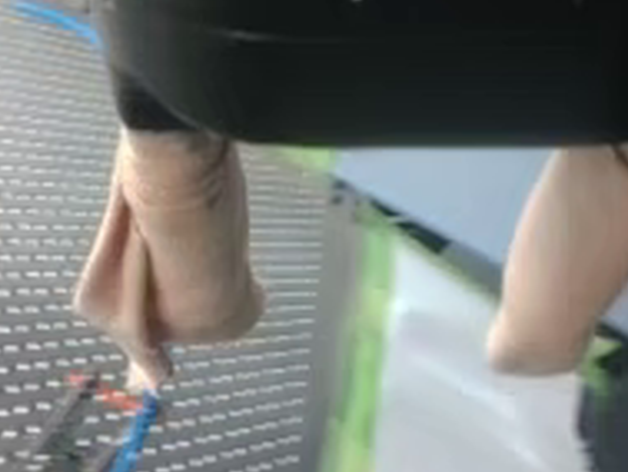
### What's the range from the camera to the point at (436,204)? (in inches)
around 43.5 inches

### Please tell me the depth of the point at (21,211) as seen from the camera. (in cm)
around 69.7 centimetres

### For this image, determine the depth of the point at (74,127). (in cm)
around 81.2 centimetres

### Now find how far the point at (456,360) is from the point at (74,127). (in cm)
around 40.1 centimetres

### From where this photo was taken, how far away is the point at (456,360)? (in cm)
around 93.4 centimetres

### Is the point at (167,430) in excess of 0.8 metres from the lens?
nope

